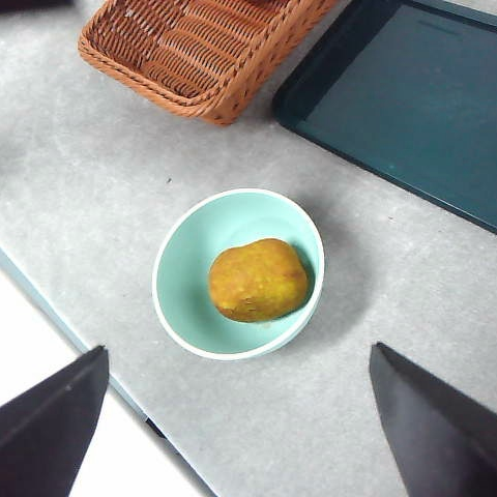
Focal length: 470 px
**The basket at (201, 47): how do the jaws need to move on all three axes to get there? (in centimeters) Digits only. Use signs: + is right and up and forward.**
[-4, 9, 40]

**How far across, left or right, is the bowl at (184, 264) from the jaws? (in centimeters) Digits only. Positive means right.**
-4

**How much does the wrist need to advance for the fingertips to be even with the bowl at (184, 264)? (in centimeters) Digits only.**
22

